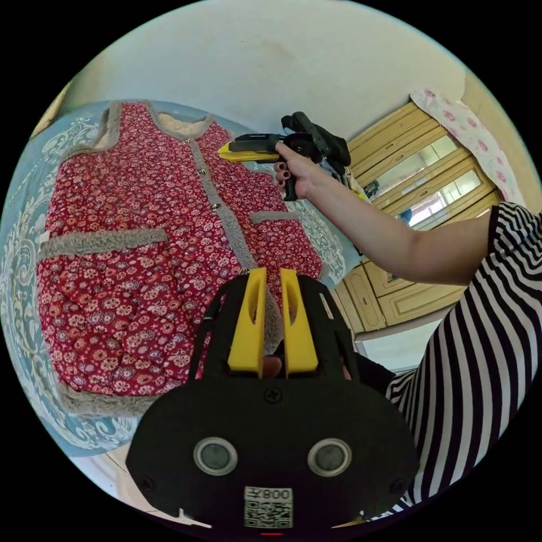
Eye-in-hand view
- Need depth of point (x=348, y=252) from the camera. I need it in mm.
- 786 mm.
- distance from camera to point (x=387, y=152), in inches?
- 36 in.
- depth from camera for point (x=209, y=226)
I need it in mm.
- 243 mm.
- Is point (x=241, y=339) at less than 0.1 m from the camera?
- Yes.
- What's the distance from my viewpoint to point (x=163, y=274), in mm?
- 172 mm.
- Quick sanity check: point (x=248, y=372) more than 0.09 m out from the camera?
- No.
